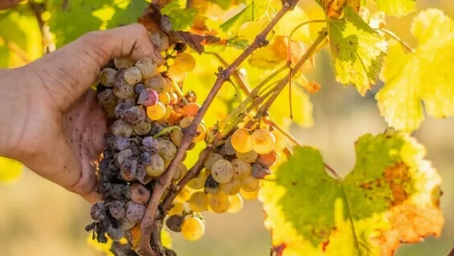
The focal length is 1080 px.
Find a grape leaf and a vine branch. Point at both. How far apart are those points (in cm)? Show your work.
Grape leaf: pixel (351, 209), depth ≈ 76.9 cm
Vine branch: pixel (200, 113), depth ≈ 79.8 cm
Gap in the image plane ≈ 12.7 cm
Depth gap = 79.8 - 76.9 = 2.9 cm
Total distance = √(gap in the image plane² + depth gap²) = √(12.7² + 2.9²) = 13.0 cm
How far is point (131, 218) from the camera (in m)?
0.79
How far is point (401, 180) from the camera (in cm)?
77.4
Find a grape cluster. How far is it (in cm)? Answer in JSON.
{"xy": [139, 138], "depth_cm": 81.9}
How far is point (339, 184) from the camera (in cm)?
78.4
